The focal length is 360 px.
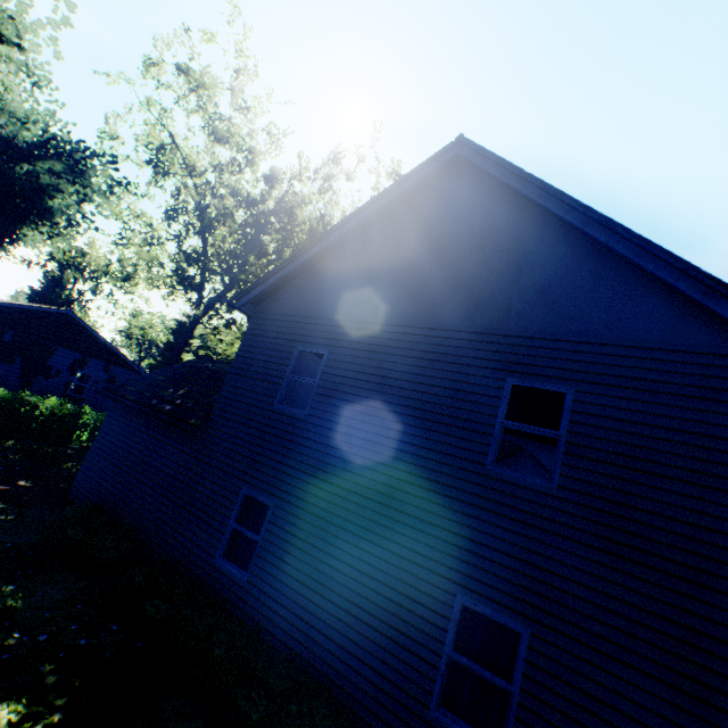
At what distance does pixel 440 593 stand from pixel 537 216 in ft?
23.0

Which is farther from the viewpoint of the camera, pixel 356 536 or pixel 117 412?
pixel 117 412

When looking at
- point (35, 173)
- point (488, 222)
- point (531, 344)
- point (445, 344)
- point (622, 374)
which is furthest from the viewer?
point (35, 173)

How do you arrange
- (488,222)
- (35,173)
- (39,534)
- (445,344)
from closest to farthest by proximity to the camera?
(445,344) < (488,222) < (39,534) < (35,173)

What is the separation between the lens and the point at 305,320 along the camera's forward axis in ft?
30.3

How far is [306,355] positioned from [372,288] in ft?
14.6

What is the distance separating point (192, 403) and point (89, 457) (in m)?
4.31

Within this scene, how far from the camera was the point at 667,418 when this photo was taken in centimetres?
509

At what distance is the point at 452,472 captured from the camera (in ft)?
20.3

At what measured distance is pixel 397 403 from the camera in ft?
23.5

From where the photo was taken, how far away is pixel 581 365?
584 centimetres

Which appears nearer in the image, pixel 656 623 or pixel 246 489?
pixel 656 623

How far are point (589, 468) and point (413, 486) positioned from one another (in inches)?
108

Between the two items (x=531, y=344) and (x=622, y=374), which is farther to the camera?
(x=531, y=344)

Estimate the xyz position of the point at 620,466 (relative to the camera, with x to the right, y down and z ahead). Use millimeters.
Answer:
(3620, 1453, 5137)

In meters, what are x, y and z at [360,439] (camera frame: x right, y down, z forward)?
(-0.08, 1.51, 7.27)

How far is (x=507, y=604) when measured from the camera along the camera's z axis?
17.0ft

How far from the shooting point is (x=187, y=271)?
28.2 m

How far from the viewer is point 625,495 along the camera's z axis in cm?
500

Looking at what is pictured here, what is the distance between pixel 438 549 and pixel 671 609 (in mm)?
2915

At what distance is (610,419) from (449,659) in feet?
13.9

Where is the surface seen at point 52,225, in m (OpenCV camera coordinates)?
(-18.58, -8.25, 21.73)

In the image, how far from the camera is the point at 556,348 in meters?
6.12
